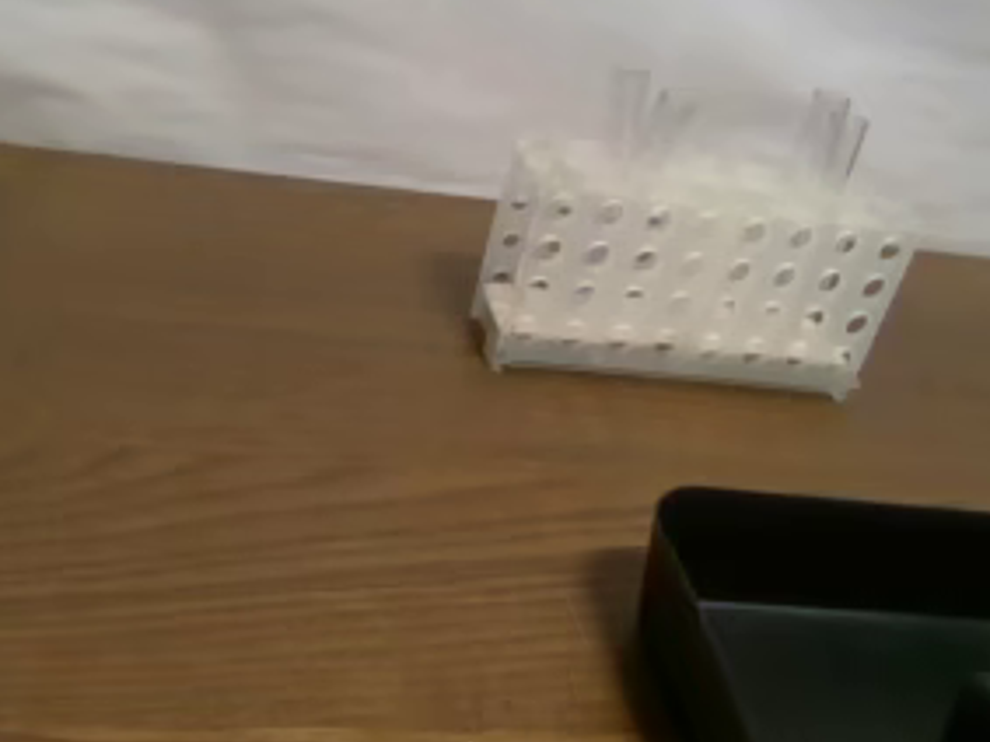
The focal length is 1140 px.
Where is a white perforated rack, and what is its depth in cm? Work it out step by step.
Position in the image: (704, 271)
Opposite edges: (489, 248), (896, 286)
Apparent span = √((896 - 489)² + (286 - 248)²) = 409 px
True span ≈ 18.6 cm
Distance = focal length × true span / apparent span = 1140 × 18.6 / 409 = 51.8 cm
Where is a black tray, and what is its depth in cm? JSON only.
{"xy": [830, 607], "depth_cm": 40.8}
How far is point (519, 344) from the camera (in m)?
0.501
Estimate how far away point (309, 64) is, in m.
0.616
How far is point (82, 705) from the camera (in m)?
0.308
